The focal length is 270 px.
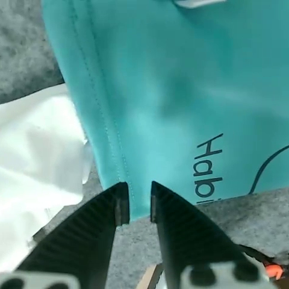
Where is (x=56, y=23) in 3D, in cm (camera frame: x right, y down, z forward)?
(-3.9, -5.3, 12.0)

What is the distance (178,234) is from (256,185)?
4.66 inches

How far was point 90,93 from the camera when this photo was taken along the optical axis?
138 mm

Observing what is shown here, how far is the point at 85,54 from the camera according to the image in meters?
0.129

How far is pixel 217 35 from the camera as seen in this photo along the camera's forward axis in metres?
0.134

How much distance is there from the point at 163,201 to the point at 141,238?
0.112 metres

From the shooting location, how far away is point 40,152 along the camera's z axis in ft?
0.421

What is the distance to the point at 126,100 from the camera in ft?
0.478

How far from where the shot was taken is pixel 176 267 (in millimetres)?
82

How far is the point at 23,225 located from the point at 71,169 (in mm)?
56

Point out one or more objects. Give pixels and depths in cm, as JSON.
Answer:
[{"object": "white shirt", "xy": [8, 163], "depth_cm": 12.5}]

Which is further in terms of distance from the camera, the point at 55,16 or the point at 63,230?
the point at 55,16

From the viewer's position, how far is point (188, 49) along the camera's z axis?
136mm

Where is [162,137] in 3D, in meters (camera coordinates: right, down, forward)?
(0.011, -0.004, 0.161)

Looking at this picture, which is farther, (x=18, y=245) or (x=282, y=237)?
(x=282, y=237)

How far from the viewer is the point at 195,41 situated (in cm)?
13.4

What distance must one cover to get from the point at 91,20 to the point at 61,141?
2.29 inches

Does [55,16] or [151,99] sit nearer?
[55,16]
